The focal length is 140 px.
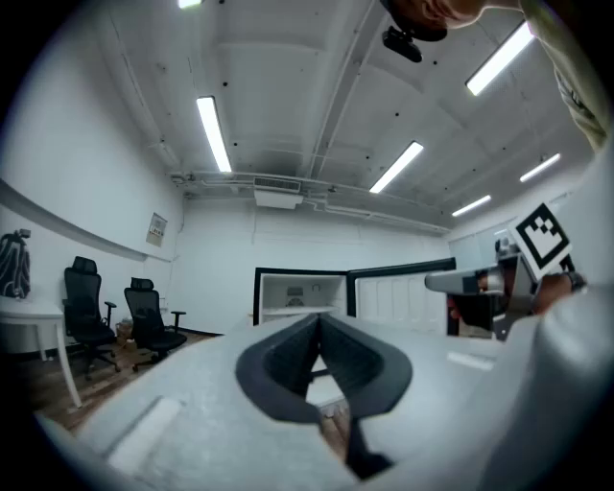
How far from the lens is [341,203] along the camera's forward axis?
10.732ft

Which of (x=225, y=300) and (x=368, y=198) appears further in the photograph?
(x=368, y=198)

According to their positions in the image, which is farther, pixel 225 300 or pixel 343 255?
pixel 343 255

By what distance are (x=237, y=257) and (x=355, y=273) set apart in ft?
9.23

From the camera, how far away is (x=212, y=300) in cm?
252.3

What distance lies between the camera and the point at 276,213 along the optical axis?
3.23 metres

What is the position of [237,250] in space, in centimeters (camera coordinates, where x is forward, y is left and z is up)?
(285.6, 153.1, -13.4)

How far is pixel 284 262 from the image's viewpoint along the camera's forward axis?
9.926ft

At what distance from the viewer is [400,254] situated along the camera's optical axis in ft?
12.28

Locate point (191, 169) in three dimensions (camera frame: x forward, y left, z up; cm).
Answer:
(226.1, 241.9, 153.5)

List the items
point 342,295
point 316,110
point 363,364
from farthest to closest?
point 316,110 → point 342,295 → point 363,364

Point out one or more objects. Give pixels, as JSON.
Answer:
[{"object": "shelf", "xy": [299, 310]}]

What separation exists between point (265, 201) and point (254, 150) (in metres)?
1.04

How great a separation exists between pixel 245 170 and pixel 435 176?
14.377ft

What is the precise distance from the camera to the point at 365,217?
3.46 m

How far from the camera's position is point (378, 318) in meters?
0.49

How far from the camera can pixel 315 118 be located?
5.540 ft

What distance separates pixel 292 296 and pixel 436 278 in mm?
694
